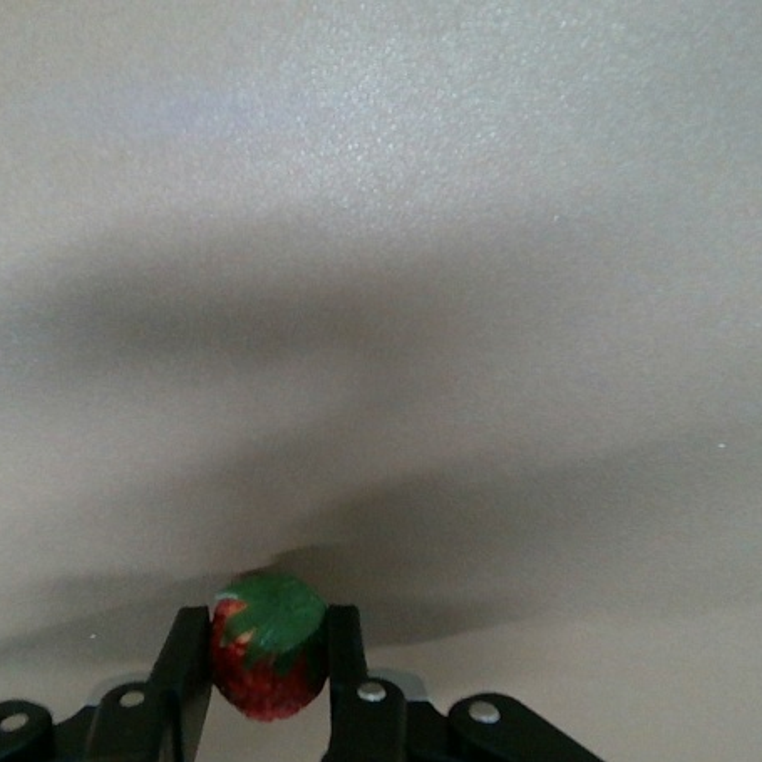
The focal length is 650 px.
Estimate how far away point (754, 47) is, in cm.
12.2
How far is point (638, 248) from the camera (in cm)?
13.3
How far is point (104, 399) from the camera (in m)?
0.149
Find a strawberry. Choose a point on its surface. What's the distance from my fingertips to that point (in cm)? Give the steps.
Where the fingertips would meet: at (267, 640), depth ≈ 16.4 cm
Strawberry: at (267, 635), depth ≈ 14.1 cm
Forward = object depth - fingertip depth = 14.1 - 16.4 = -2.3 cm
Right of the fingertips ≈ 0.1 cm
Down from the fingertips ≈ -0.9 cm
Total distance = √(forward² + right² + down²) = √((-2.3)² + 0.1² + (-0.9)²) = 2.5 cm
